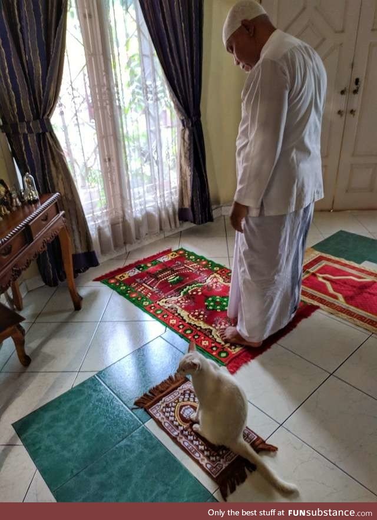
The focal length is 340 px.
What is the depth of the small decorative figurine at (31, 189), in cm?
182.8
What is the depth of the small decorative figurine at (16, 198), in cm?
177.9
